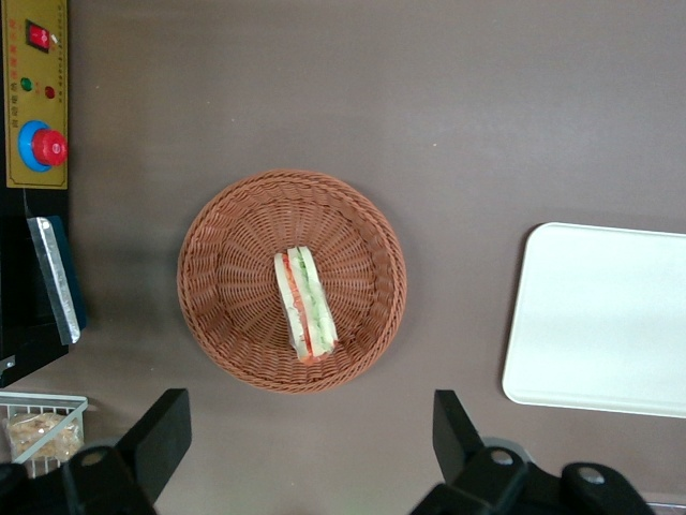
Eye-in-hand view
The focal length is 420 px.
Is a finger opening of 600 mm too small for the basket at (225, 280)?
[A] Yes
[B] No
-> B
Measured from the camera's view, what's the offset of the sandwich at (303, 304) from the basket at (225, 280) in left/right, up/down and forward/back?
[A] 115 mm to the right; 25 mm down; 72 mm back
[B] 115 mm to the right; 25 mm up; 72 mm back
[C] 115 mm to the left; 25 mm up; 72 mm back
[D] 115 mm to the left; 25 mm down; 72 mm back
-> A
